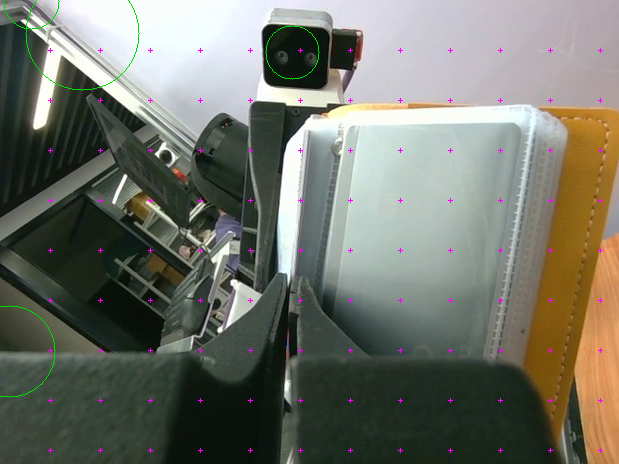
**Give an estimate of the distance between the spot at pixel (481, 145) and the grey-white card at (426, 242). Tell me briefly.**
Estimated: 30 mm.

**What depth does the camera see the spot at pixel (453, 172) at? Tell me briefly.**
Looks like 113 mm.

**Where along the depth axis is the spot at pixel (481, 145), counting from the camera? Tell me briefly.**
109 mm.

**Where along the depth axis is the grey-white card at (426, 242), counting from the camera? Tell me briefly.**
It's about 118 mm away.

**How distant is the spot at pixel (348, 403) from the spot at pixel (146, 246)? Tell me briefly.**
~4807 mm

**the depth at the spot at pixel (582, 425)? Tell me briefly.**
422 mm or so.

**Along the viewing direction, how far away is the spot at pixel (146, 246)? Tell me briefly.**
Approximately 4499 mm.

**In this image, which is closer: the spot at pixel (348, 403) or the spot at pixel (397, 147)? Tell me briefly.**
The spot at pixel (348, 403) sits closer.

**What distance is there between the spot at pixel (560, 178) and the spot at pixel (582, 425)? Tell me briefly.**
Straight line: 433 mm.

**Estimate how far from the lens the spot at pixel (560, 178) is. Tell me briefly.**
Its depth is about 111 mm.

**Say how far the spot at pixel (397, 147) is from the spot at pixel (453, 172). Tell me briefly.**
Straight line: 17 mm.

